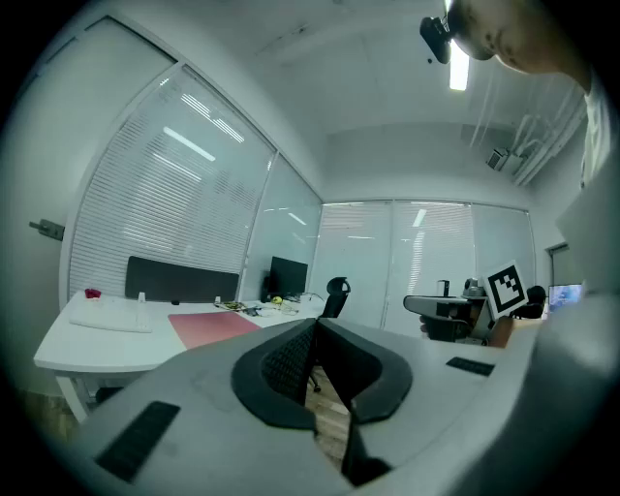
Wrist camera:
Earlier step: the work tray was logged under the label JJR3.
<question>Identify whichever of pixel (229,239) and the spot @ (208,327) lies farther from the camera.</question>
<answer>pixel (229,239)</answer>
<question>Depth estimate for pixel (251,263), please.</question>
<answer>1286 millimeters</answer>
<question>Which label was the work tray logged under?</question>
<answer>JJR3</answer>
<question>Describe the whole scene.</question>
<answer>This is a fisheye view of an office-like room with glass partitions, some with blinds behind them. A white table with a flat pink-red sheet stands on the left, with a black monitor and an office chair further back. Part of a person's head shows at the top right, and the gripper's dark-edged jaws are in the foreground.</answer>
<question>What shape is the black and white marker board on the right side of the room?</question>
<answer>Square</answer>
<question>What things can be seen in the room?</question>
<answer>A white table, a flat red sheet, a monitor, office chairs, glass partitions, a black and white marker, ceiling lights and part of a person.</answer>
